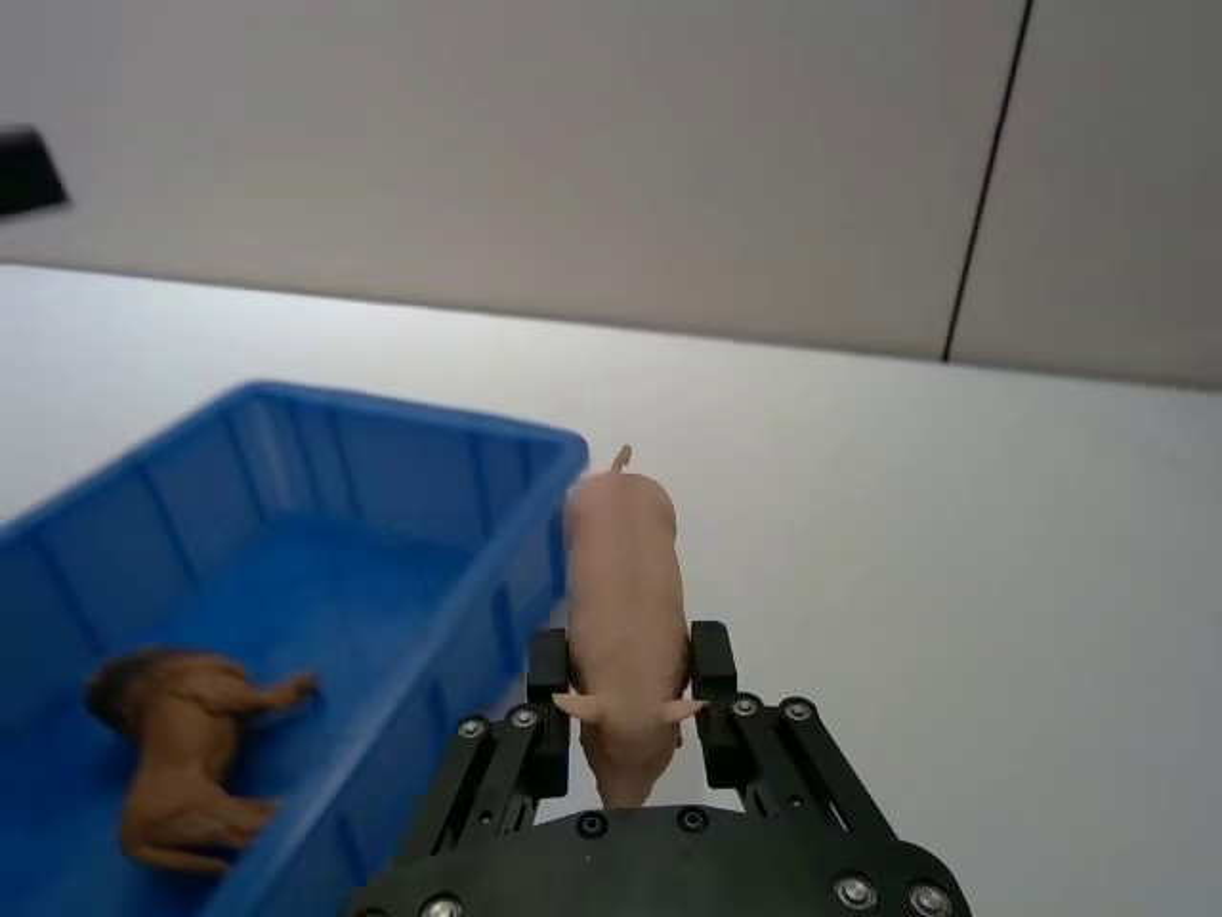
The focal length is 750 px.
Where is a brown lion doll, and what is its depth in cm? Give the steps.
Position in the image: (182, 757)
Opposite edges: (158, 868), (209, 654)
Size in pixels = √((209 − 158)² + (868 − 654)²) = 220 px
Physical size ≈ 6.6 cm
Depth = focal length × physical size / size in pixels = 750 × 6.6 / 220 = 22.5 cm
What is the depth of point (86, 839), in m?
0.239
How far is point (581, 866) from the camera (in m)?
0.104
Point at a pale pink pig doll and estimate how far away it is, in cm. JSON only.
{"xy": [627, 572], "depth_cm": 17.1}
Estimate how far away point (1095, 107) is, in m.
0.422
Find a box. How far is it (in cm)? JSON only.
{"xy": [382, 469], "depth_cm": 35.0}
